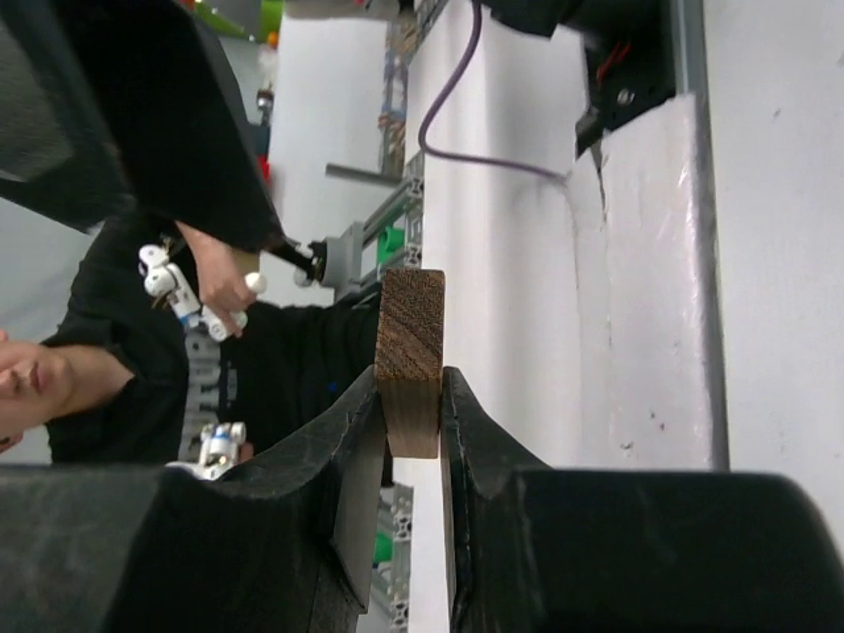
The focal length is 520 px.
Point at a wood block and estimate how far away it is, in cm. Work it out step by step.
Position in the image: (409, 348)
Edges: (375, 362), (442, 364)
Apparent size = √((442 − 375)² + (364 − 362)²) = 67 px
True size ≈ 1.6 cm
Distance = focal length × true size / apparent size = 520 × 1.6 / 67 = 12.4 cm
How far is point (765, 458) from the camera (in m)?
0.300
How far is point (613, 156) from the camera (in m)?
0.437
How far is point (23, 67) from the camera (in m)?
0.089
